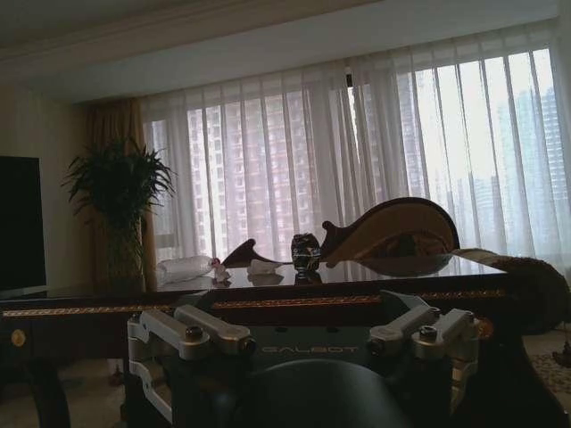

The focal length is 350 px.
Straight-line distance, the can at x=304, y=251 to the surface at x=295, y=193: 2.1 m.
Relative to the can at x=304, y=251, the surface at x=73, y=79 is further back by 1.8 m.
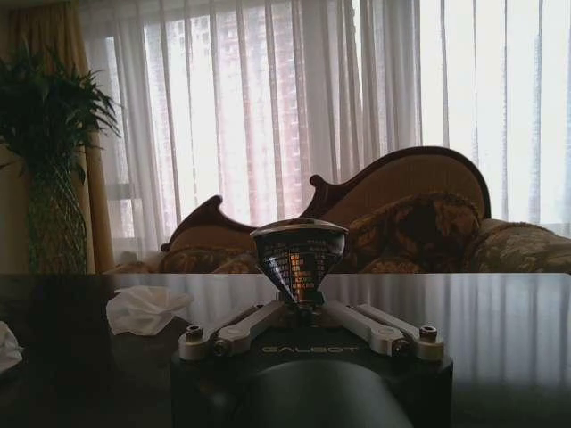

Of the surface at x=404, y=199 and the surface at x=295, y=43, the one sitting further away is the surface at x=295, y=43.
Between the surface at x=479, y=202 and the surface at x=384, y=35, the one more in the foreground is the surface at x=479, y=202.
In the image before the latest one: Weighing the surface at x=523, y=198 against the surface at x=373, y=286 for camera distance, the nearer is the surface at x=373, y=286.
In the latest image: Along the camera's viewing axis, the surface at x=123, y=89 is 2.6 m out.
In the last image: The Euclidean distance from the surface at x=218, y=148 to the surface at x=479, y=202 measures 1.7 m.
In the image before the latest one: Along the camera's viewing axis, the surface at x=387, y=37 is 2.5 m out.
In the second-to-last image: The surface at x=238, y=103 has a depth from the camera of 3.1 m.
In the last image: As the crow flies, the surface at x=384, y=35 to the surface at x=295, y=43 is 0.6 m.
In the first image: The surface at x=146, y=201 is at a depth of 2.6 m.
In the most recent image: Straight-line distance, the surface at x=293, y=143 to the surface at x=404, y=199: 1.1 m.
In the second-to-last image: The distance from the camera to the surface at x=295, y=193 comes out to 3.0 m.
